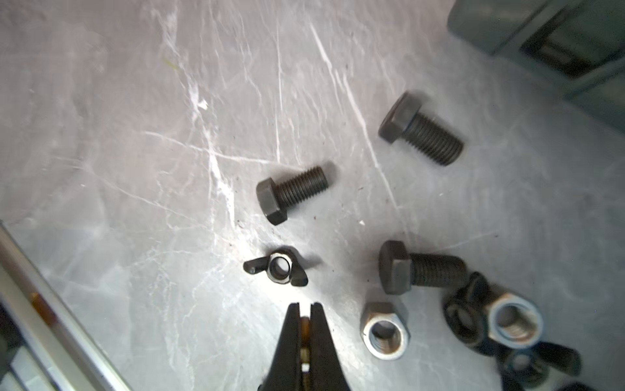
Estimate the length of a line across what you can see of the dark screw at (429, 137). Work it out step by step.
True size ≈ 4.2 cm
Opposite edges: (389, 111), (458, 156)
Size in the image = sqrt((458 - 389)^2 + (156 - 111)^2) = 82 px
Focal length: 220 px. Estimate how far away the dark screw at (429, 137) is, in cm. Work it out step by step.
Depth = focal length * true size / size in the image = 220 * 4.2 / 82 = 11.3 cm
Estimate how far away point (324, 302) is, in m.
0.138
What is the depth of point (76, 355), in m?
0.201
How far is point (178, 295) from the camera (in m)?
0.161
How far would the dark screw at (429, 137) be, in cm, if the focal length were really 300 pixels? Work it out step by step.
Depth = focal length * true size / size in the image = 300 * 4.2 / 82 = 15.4 cm
